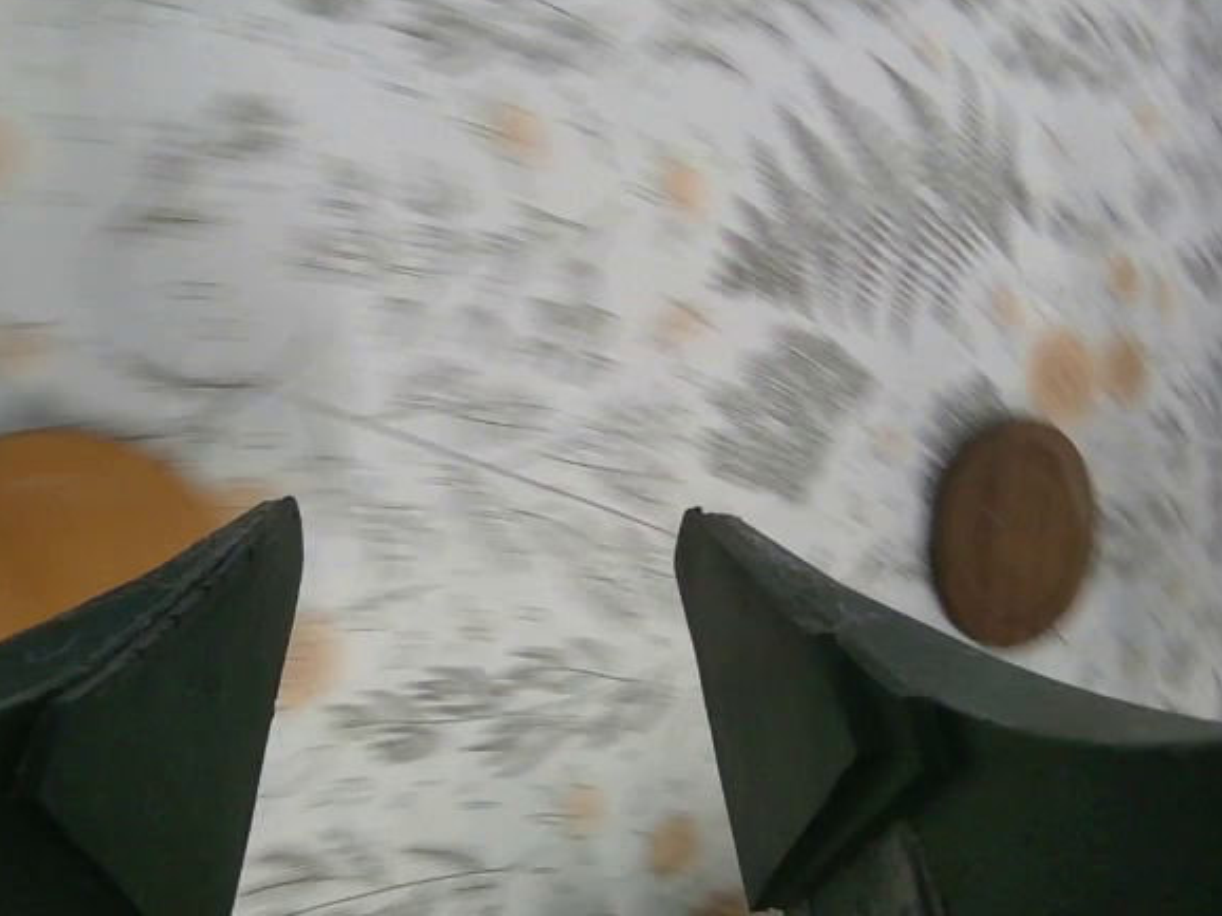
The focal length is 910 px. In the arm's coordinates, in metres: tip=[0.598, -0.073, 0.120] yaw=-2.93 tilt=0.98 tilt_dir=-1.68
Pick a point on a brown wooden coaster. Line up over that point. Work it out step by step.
Brown wooden coaster: pixel (51, 509)
Going straight down, the gripper lands at: (336, 500)
Offset right in the picture: about -0.069 m
Offset up in the picture: about -0.001 m
Picture right, in the arm's axes = (cos(yaw), sin(yaw)) = (cos(-2.93), sin(-2.93)) = (-0.978, -0.210)
Picture up, in the arm's axes = (-sin(yaw), cos(yaw)) = (0.210, -0.978)
Move = offset right * picture right + offset up * picture up = -0.069 * (-0.978, -0.210) + (-0.001) * (0.210, -0.978) = (0.067, 0.015) m
Goal = tip + move = (0.598, -0.073) + (0.067, 0.015) = (0.665, -0.058) m
Length of the move = sqrt(0.067^2 + 0.015^2) = 0.069 m
Lined up before the move (within 0.02 m)? 0.069 >= 0.02, so no
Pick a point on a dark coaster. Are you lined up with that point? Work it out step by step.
Dark coaster: pixel (1014, 492)
Going straight down, the gripper lands at: (336, 500)
Offset right in the picture: about 0.260 m
Offset up in the picture: about -0.003 m
Picture right, in the arm's axes = (cos(yaw), sin(yaw)) = (cos(-2.93), sin(-2.93)) = (-0.978, -0.210)
Picture up, in the arm's axes = (-sin(yaw), cos(yaw)) = (0.210, -0.978)
Move = offset right * picture right + offset up * picture up = 0.260 * (-0.978, -0.210) + (-0.003) * (0.210, -0.978) = (-0.255, -0.052) m
Goal = tip + move = (0.598, -0.073) + (-0.255, -0.052) = (0.343, -0.125) m
Length of the move = sqrt((-0.255)^2 + (-0.052)^2) = 0.260 m
Lined up (within 0.02 m)? 0.260 >= 0.02, so no
